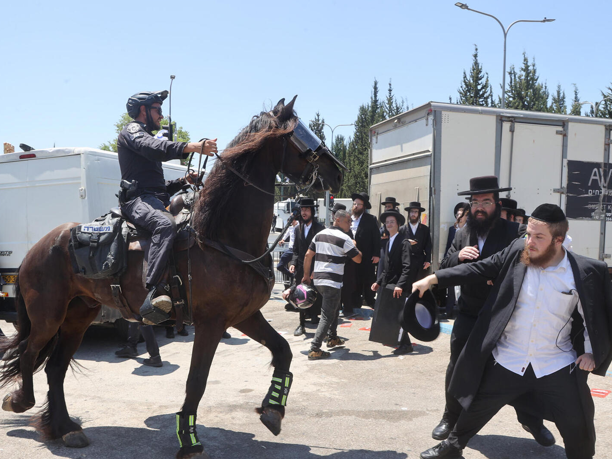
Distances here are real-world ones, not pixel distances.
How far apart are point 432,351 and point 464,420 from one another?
4165mm

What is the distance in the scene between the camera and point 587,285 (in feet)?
11.2

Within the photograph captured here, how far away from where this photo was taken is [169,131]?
15.4 feet

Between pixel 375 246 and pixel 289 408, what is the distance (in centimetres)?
571

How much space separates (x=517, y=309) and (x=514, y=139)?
7727 mm

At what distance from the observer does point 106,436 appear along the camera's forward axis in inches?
174

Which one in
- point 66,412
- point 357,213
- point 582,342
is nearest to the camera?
point 582,342

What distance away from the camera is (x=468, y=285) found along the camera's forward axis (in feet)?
14.1

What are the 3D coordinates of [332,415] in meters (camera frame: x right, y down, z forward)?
(0.24, 1.71, 4.97)

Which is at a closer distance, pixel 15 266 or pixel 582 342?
pixel 582 342

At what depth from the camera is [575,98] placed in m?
46.6

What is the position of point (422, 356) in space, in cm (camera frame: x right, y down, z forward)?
(159, 175, 753)

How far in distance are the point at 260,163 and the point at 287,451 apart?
2.19 meters

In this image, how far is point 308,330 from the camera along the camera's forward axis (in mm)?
9496

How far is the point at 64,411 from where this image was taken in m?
4.39

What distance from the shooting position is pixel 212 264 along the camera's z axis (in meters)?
3.97

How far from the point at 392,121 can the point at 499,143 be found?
6.99 feet

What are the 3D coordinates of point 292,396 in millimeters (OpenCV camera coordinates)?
(-142, 1741, 5620)

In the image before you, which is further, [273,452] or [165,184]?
[165,184]

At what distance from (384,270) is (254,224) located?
4620 millimetres

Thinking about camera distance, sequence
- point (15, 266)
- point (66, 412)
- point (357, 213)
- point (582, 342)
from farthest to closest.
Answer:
point (357, 213), point (15, 266), point (66, 412), point (582, 342)

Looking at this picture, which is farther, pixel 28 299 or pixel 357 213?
pixel 357 213

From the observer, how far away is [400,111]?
40964 mm
